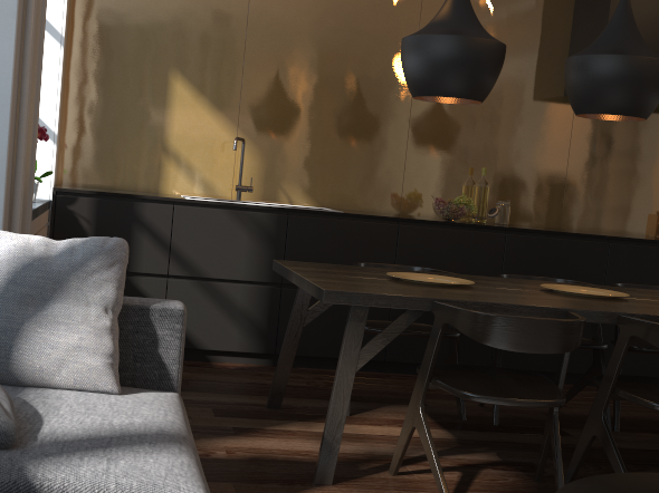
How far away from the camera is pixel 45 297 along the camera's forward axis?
2.56 metres

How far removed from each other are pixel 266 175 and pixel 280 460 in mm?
2723

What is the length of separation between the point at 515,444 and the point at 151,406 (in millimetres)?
2223

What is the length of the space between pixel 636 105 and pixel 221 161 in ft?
8.98

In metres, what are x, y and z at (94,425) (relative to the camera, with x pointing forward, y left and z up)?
(2.22, 0.54, -0.41)

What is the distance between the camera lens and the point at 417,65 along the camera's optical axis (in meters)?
3.87

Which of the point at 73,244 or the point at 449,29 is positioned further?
the point at 449,29

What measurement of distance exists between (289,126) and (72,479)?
4.38m

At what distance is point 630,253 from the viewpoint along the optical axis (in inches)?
231

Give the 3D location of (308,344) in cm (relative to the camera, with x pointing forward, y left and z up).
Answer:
(550, 12, -54)

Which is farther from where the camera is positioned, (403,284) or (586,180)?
(586,180)

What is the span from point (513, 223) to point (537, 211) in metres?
0.18

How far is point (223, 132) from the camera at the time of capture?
600 cm

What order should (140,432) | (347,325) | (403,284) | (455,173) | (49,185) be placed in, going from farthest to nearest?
(455,173), (49,185), (403,284), (347,325), (140,432)

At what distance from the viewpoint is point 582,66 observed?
159 inches

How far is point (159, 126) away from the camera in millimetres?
5915

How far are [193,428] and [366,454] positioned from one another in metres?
0.71

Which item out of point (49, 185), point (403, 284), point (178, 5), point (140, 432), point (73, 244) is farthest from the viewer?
point (178, 5)

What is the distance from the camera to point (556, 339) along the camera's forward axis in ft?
10.7

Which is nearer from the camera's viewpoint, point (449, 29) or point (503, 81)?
point (449, 29)

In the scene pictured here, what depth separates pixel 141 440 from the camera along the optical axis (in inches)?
85.8

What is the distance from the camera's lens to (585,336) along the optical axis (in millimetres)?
5853

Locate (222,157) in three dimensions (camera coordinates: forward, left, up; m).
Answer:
(6.01, 0.65, 0.54)
